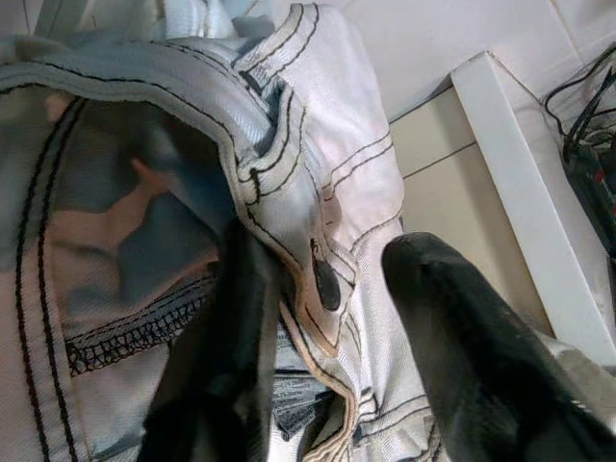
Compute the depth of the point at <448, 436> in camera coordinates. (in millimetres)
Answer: 70 millimetres from the camera.
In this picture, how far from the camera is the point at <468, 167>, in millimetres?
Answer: Its depth is about 358 millimetres.
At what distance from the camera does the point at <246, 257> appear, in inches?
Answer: 2.9 inches.
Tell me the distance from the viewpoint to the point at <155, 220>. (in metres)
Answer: 0.103 metres.
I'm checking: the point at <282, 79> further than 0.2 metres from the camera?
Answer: No
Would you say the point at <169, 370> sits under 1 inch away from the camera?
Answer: No
